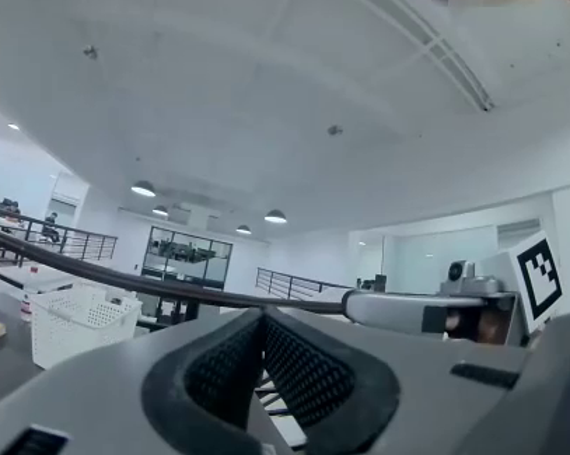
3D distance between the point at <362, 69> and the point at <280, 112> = 4.4 ft
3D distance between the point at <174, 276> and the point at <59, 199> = 13.8 ft
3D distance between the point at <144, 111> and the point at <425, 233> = 20.6 ft
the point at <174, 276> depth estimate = 21.2 ft
